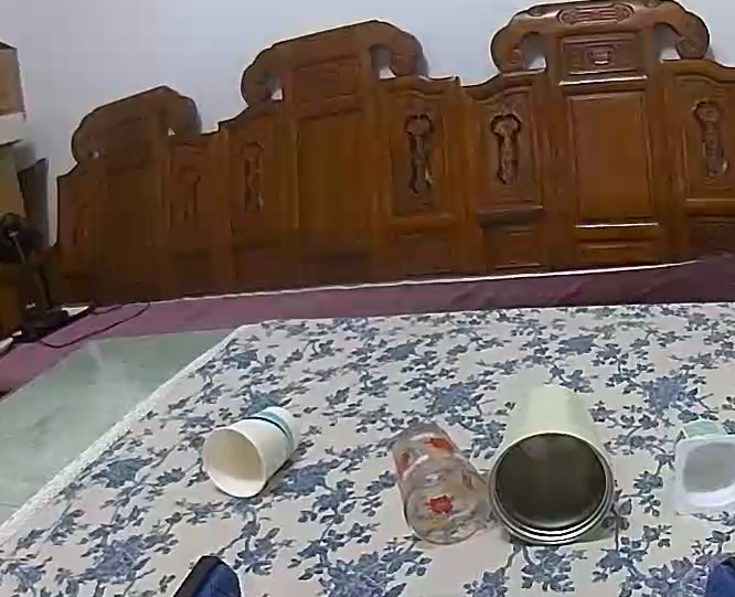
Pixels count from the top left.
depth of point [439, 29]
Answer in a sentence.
Point [439, 29] sits about 163.4 cm away.
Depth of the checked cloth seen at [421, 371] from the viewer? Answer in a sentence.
I can't find the checked cloth in this picture.
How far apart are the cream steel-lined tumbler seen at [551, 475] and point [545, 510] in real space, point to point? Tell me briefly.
About 2.7 cm apart.
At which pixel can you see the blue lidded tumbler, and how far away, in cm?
The camera can't see the blue lidded tumbler from here.
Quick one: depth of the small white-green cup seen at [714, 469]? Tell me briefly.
Roughly 44.2 cm from the viewpoint.
